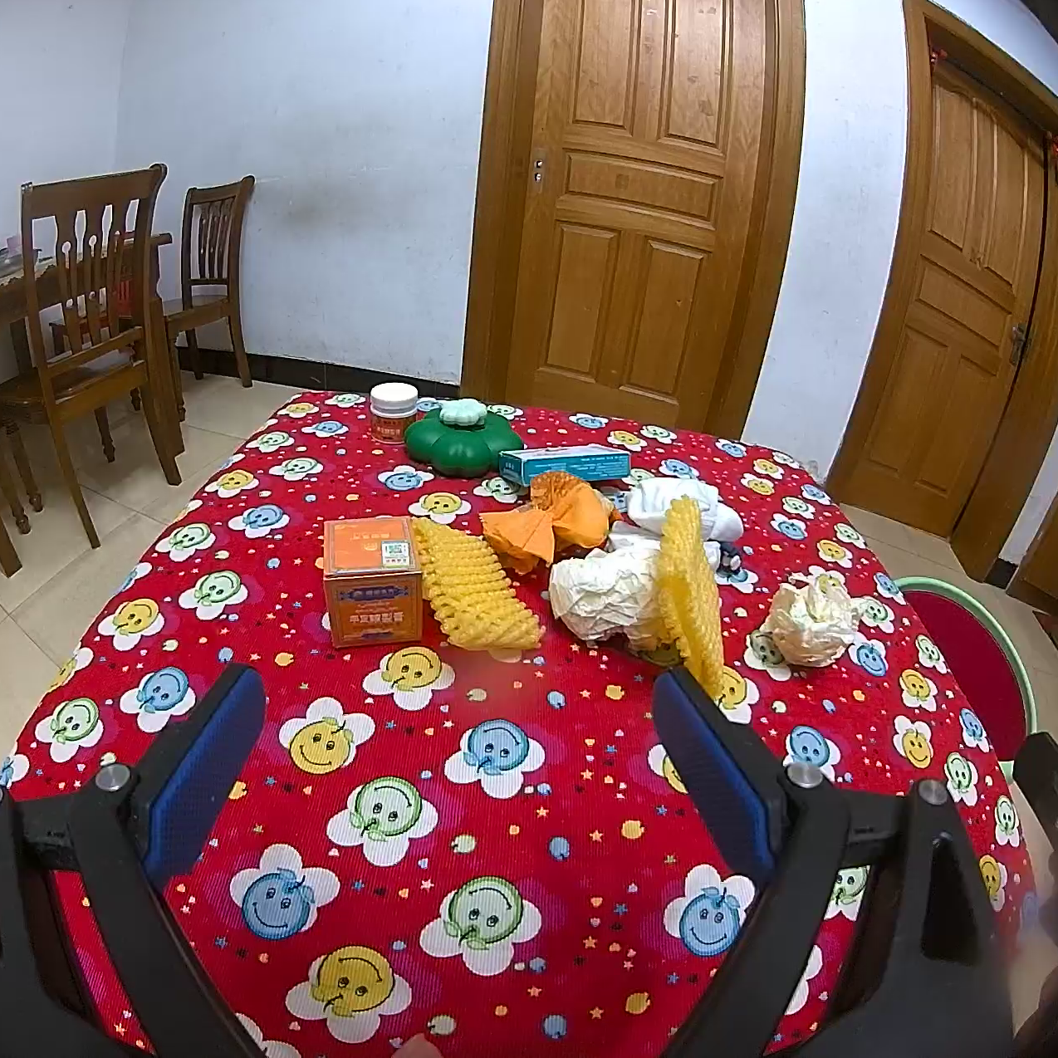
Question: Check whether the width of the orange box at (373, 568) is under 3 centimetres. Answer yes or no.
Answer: no

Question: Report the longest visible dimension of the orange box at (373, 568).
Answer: 6 centimetres

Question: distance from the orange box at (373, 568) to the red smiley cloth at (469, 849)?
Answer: 12 centimetres

